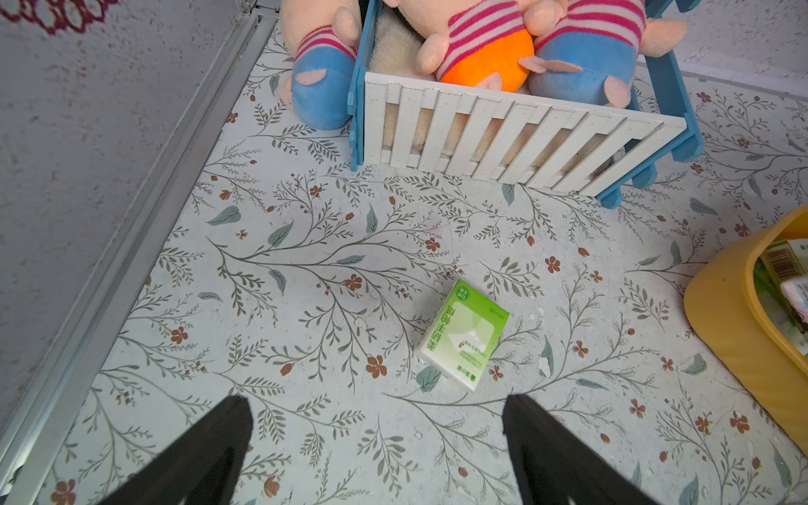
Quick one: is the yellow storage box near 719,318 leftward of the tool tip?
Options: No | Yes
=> No
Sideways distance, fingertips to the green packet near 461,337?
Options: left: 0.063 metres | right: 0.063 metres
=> right: 0.063 metres
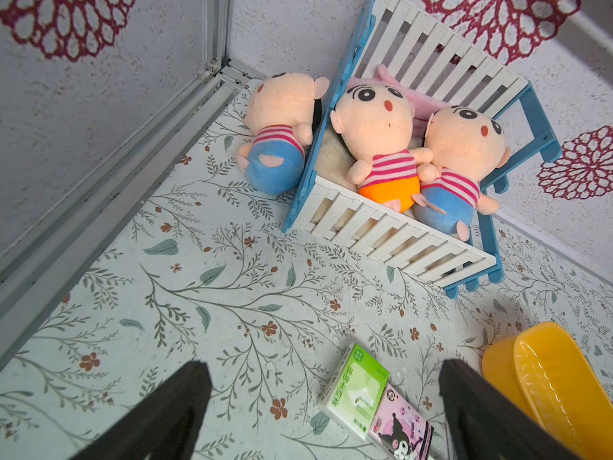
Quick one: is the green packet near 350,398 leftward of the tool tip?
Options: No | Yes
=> No
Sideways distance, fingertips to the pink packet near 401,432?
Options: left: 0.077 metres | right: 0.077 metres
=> right: 0.077 metres
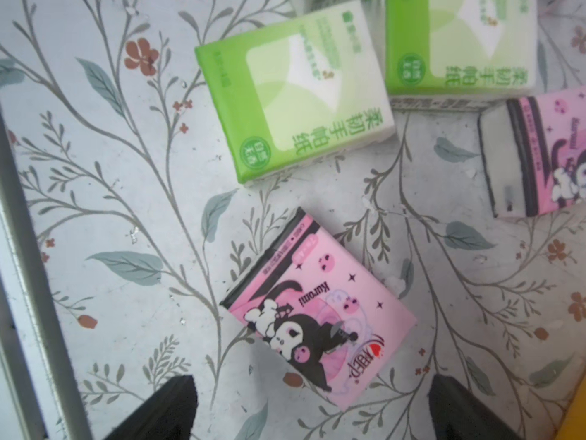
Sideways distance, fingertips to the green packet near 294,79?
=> left: 0.008 metres
